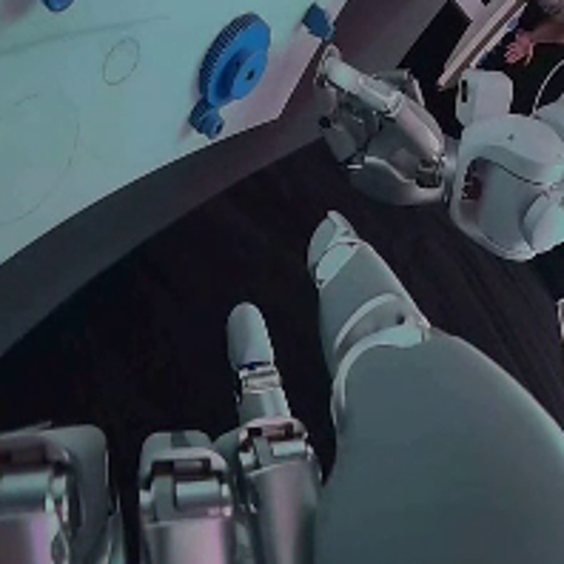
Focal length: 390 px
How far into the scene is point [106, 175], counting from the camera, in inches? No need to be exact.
Maybe 10 in.
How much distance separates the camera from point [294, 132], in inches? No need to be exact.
22 in from the camera.
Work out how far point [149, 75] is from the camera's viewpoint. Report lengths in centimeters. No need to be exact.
Maybe 22 cm.
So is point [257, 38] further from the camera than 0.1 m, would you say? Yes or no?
Yes
